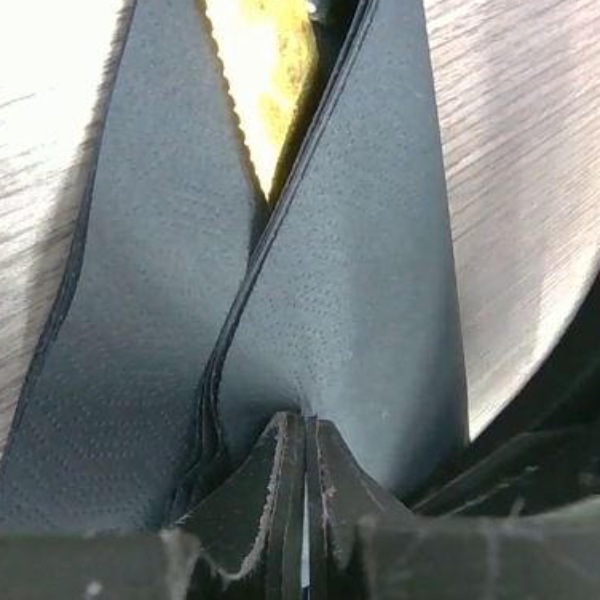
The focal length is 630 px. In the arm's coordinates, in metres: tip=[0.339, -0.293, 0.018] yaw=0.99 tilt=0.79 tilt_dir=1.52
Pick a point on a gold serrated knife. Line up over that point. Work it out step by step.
Gold serrated knife: pixel (256, 5)
Where the gripper would land: (286, 417)
Gap right in the picture: about -0.008 m
Gap up in the picture: about 0.088 m
Picture right, in the arm's axes = (cos(yaw), sin(yaw)) = (cos(0.99), sin(0.99)) = (0.549, 0.836)
Picture up, in the arm's axes = (-sin(yaw), cos(yaw)) = (-0.836, 0.549)
Move = gap right * picture right + gap up * picture up = -0.008 * (0.549, 0.836) + 0.088 * (-0.836, 0.549) = (-0.078, 0.042) m
New position = tip + move = (0.339, -0.293) + (-0.078, 0.042) = (0.261, -0.251) m
Distance to move = sqrt((-0.078)^2 + 0.042^2) = 0.089 m
Lined up before the move (within 0.02 m)? 0.089 >= 0.02, so no
